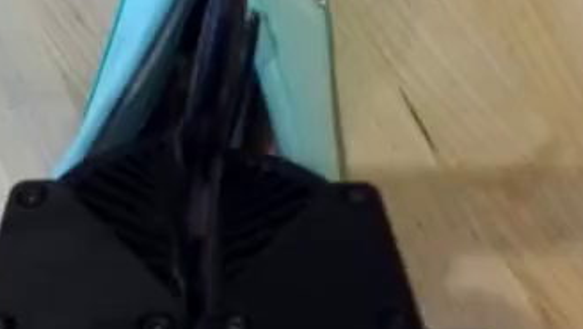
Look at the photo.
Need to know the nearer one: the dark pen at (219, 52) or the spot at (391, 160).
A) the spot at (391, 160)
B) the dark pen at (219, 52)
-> B)
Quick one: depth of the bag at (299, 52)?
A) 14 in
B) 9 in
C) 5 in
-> B)
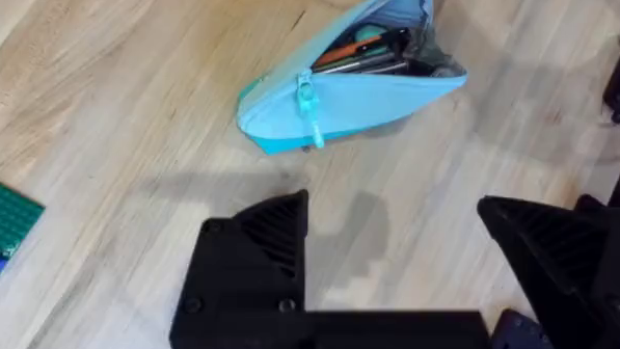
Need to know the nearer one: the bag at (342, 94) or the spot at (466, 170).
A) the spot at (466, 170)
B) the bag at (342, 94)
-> B)
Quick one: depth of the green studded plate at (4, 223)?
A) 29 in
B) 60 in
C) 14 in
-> C)
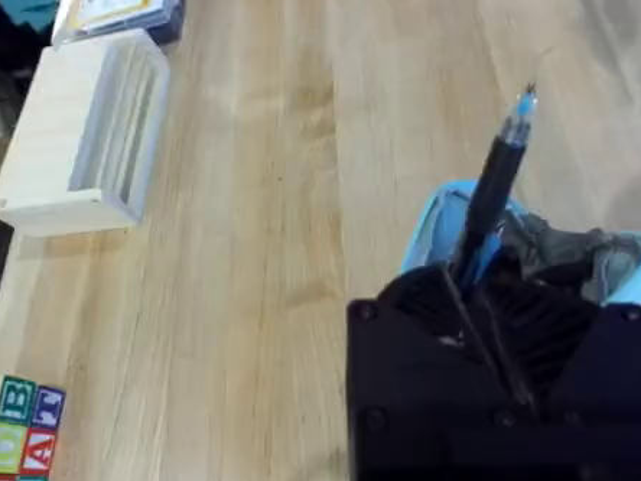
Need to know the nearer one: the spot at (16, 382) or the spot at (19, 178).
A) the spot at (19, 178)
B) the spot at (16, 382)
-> B)
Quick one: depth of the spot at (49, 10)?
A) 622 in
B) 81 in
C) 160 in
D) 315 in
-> B)
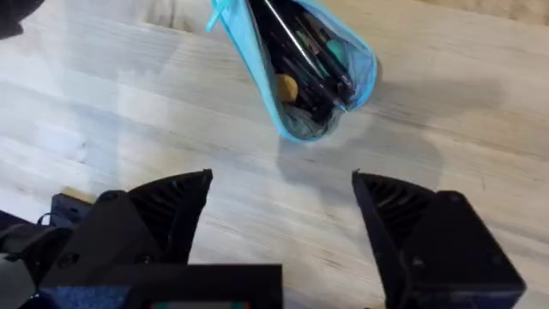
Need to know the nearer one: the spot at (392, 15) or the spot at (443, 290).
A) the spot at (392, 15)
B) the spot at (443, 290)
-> B)
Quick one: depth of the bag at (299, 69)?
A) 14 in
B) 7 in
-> A)
